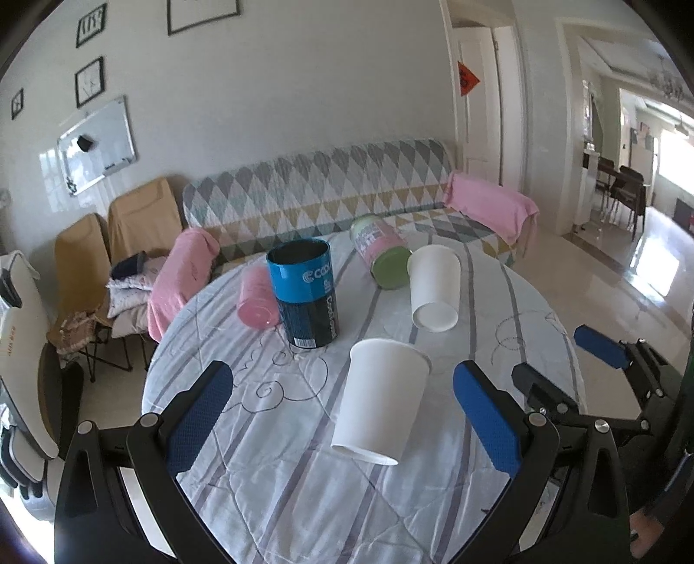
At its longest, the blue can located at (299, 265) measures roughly 4.6 inches.
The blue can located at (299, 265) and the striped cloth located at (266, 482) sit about 7.5 inches from each other.
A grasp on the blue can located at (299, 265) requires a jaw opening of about 2.3 inches.
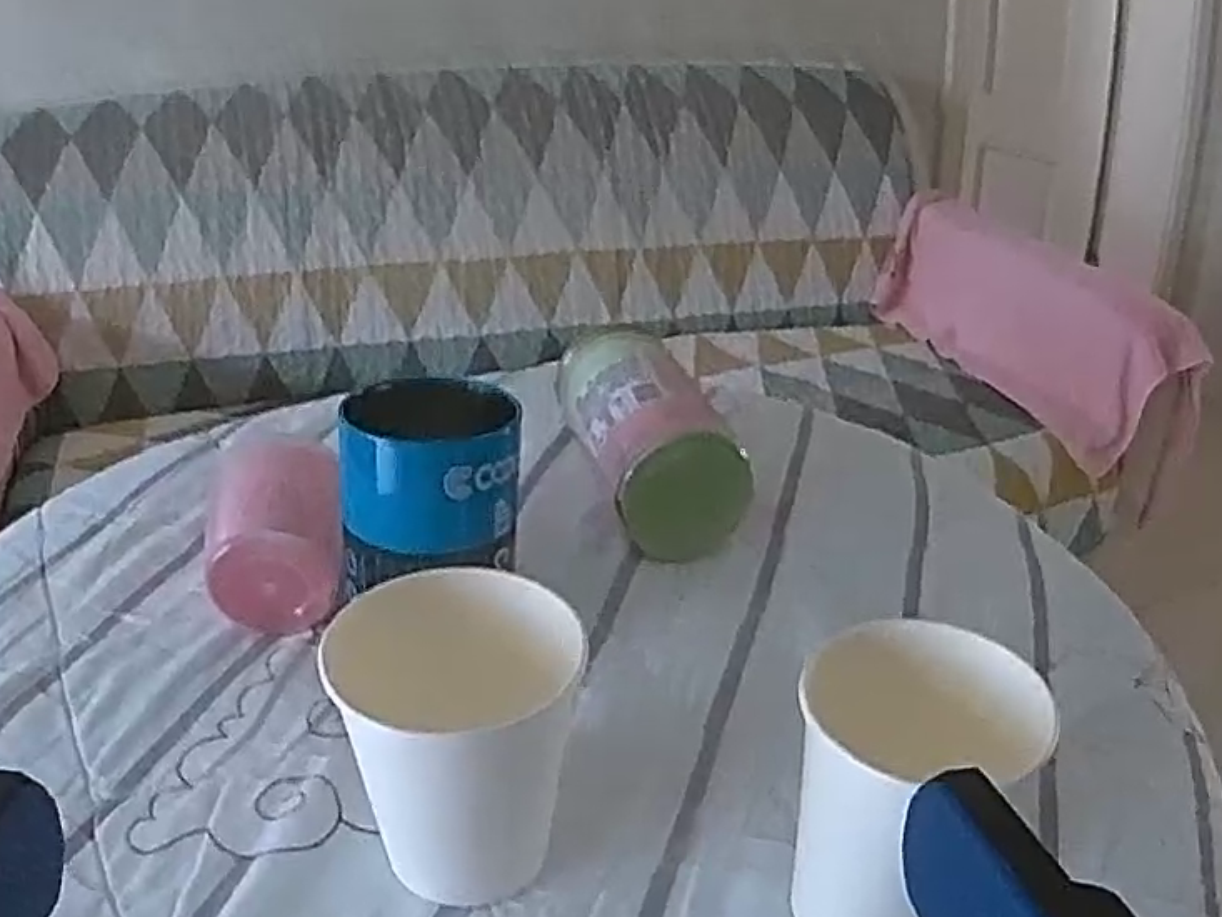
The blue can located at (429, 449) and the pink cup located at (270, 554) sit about 3.9 inches from each other.
